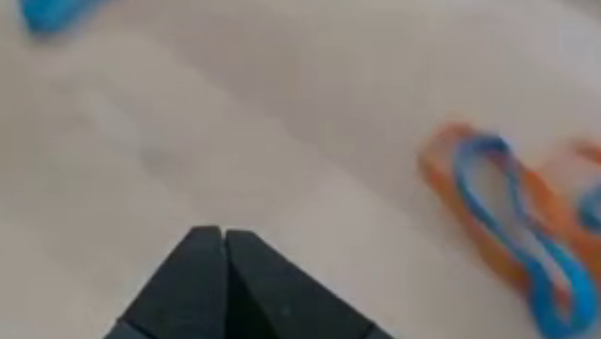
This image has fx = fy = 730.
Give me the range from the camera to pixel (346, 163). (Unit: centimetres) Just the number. 27
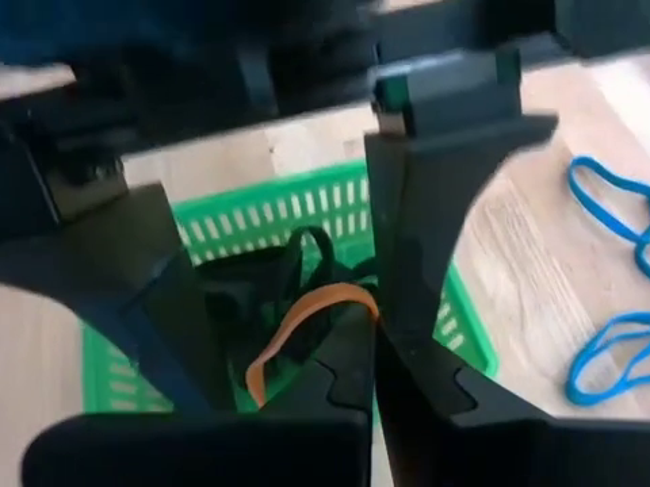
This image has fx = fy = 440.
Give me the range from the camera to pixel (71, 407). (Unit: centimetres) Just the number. 21
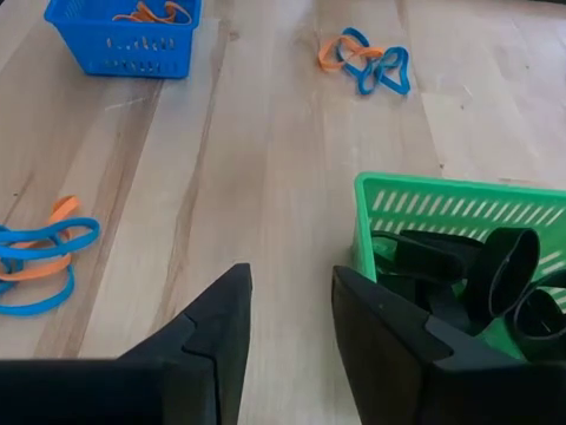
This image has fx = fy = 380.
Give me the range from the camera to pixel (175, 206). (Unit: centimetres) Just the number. 26
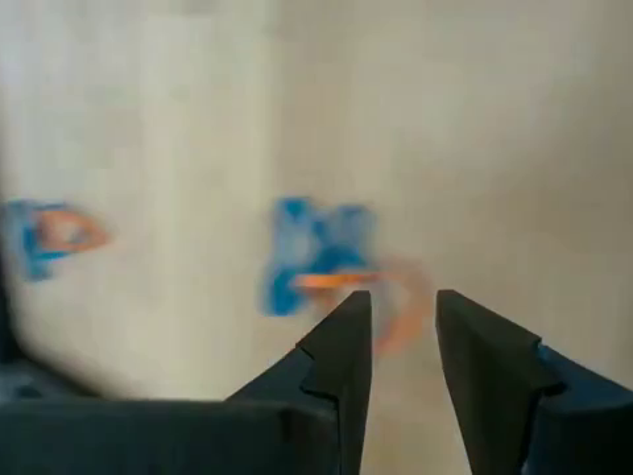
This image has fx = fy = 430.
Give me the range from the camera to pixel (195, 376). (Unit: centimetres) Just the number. 32
